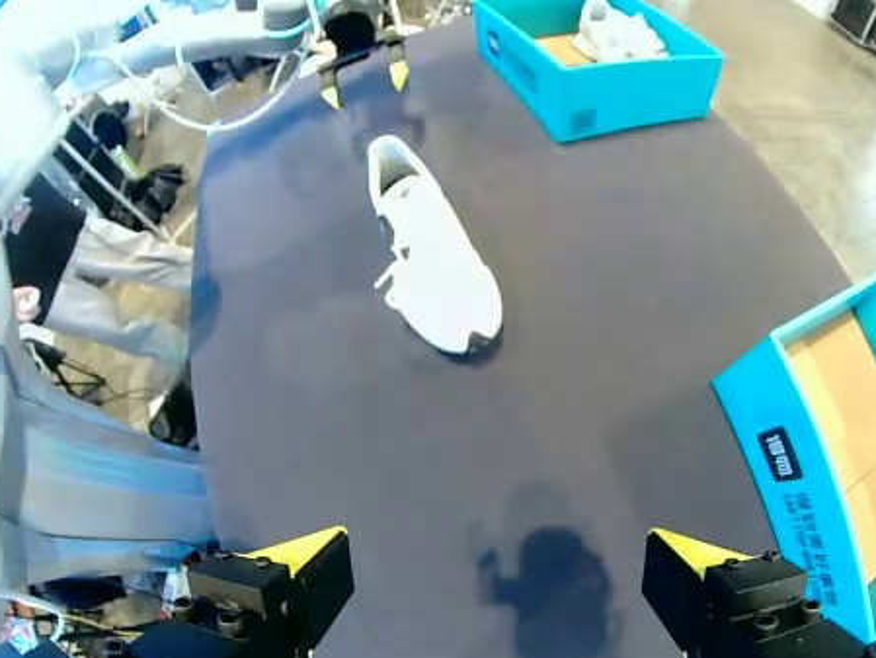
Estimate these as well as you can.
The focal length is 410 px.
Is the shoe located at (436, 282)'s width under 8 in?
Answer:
yes
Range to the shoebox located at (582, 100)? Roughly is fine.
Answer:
18 in
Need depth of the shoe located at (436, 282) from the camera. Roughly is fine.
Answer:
16 in
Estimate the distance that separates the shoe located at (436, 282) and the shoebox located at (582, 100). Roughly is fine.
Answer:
14 in
